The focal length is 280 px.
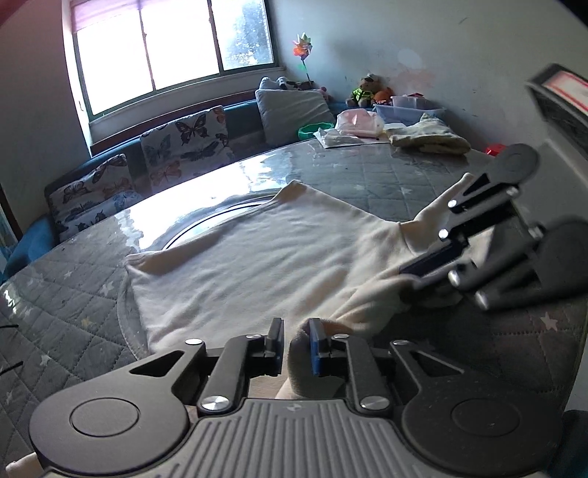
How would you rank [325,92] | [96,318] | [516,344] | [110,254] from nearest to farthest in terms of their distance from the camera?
[516,344], [96,318], [110,254], [325,92]

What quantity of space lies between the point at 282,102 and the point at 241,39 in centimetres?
129.6

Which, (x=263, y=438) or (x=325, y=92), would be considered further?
(x=325, y=92)

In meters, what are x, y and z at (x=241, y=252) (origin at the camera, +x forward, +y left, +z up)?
(0.311, 0.063, 0.008)

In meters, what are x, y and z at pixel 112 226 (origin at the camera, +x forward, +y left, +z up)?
(0.447, 0.360, 0.064)

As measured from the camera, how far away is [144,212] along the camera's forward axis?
467 mm

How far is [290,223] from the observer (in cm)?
34.9

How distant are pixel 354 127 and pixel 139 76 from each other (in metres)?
2.451

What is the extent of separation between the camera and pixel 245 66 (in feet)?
7.681

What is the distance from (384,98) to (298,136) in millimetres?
720

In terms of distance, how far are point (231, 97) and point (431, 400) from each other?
2.530 meters

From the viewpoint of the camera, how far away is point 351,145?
60.3cm

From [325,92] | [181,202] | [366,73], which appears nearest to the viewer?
[181,202]

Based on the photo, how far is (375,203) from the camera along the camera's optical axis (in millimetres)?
361

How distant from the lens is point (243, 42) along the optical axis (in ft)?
7.246

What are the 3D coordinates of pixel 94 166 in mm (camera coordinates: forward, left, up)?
(1357, 1326, 606)

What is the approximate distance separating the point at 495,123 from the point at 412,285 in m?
1.722

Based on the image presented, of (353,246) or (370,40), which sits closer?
(353,246)

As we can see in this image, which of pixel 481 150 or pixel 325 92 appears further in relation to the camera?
pixel 325 92

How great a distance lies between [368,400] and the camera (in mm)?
61

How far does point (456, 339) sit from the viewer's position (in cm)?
18.0

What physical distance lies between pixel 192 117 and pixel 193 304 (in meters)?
1.740

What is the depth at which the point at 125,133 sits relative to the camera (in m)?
1.626
